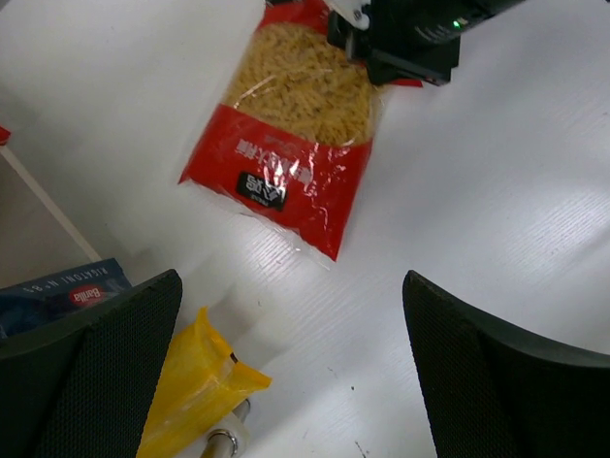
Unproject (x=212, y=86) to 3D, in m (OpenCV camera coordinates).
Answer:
(-0.096, -0.148, 0.398)

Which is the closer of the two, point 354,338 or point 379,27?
point 379,27

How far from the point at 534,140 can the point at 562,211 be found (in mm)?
76

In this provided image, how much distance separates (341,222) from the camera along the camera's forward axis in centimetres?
36.7

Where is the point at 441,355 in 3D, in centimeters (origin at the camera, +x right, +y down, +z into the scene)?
(3.7, 3.5, 10.4)

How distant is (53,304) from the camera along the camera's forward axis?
0.798ft

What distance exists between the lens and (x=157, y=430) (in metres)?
0.32

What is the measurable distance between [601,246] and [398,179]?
8.37 inches

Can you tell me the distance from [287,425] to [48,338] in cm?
38.4

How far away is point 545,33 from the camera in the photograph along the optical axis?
0.37 m

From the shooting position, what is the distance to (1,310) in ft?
0.71

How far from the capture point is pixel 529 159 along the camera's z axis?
377 millimetres

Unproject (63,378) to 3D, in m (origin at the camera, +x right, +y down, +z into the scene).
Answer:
(-0.049, 0.031, 0.077)

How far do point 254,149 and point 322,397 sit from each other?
26.8 cm

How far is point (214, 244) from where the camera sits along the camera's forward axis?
407 mm

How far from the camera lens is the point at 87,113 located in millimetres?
410

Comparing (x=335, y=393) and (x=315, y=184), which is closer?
(x=315, y=184)

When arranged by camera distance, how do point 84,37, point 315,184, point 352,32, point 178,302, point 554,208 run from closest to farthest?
point 178,302 < point 352,32 < point 315,184 < point 554,208 < point 84,37

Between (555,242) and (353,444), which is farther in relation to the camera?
(353,444)

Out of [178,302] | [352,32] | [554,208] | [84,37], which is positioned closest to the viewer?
[178,302]

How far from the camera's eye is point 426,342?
0.12 m

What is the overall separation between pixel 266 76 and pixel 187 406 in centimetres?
29.8

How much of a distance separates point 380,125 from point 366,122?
40mm
